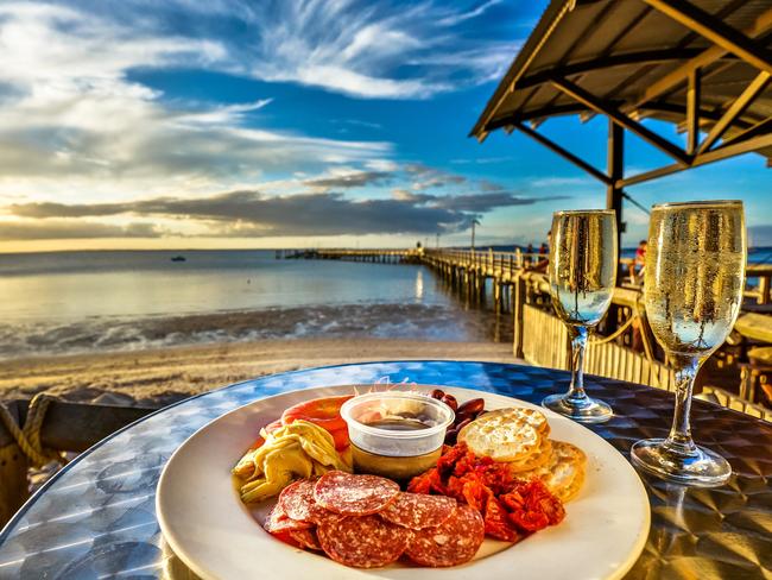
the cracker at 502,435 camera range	343 mm
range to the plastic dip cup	329 mm
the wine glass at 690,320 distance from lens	345 mm
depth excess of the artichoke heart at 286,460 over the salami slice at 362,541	61 mm
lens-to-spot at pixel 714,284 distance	340 mm
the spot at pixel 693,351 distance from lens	352 mm
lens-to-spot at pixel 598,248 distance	454 mm
